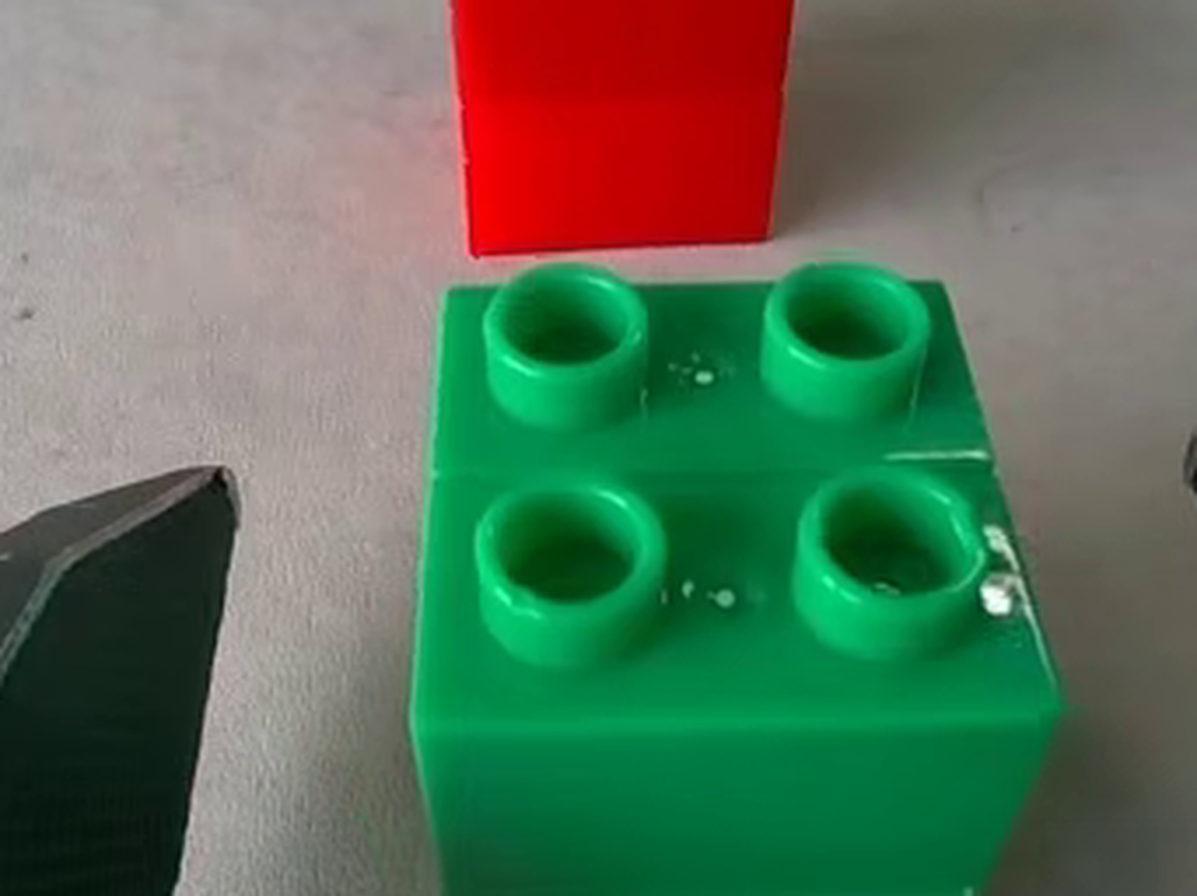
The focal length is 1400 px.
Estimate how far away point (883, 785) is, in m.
0.073
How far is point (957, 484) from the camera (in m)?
0.077
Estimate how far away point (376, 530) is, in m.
0.114
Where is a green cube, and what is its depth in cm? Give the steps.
Position in the image: (736, 694)
Opposite edges: (418, 638), (1041, 638)
Apparent span = 1041 − 418 = 623 px
True span ≈ 3.2 cm
Depth = focal length × true span / apparent span = 1400 × 3.2 / 623 = 7.2 cm
